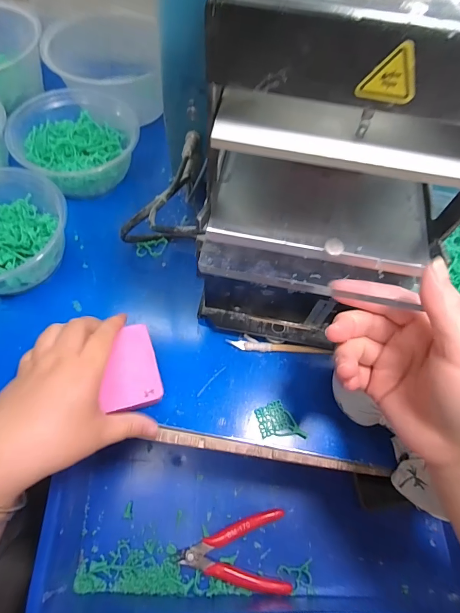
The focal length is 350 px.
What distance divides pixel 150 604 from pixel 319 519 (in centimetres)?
19.7

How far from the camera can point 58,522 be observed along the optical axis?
1.096 feet

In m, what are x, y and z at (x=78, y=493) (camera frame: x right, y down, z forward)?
(-0.162, 0.201, 0.375)

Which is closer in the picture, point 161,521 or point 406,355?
point 406,355

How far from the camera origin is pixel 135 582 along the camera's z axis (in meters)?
0.37

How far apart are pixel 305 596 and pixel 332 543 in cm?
5.8

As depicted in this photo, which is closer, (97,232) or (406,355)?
(406,355)

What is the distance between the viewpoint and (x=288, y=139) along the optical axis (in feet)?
0.58

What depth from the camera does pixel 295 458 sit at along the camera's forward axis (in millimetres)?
302

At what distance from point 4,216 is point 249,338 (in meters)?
0.28

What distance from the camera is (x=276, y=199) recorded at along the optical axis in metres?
0.23

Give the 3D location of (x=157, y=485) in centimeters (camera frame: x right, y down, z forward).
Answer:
(-8.5, 20.9, 40.8)

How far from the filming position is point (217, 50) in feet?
0.44

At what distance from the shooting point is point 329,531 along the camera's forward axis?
0.39m

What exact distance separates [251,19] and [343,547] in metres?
0.47

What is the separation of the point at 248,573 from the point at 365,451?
19.9 centimetres

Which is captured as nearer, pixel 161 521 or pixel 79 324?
pixel 79 324

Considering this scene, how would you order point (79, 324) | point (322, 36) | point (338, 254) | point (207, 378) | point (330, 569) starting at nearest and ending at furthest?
point (322, 36) → point (338, 254) → point (79, 324) → point (207, 378) → point (330, 569)

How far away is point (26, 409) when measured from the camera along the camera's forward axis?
0.790 feet

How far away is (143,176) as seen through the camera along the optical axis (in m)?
0.43

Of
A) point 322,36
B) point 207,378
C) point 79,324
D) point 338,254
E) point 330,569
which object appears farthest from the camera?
point 330,569

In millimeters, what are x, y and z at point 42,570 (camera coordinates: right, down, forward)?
(-169, 238, 316)
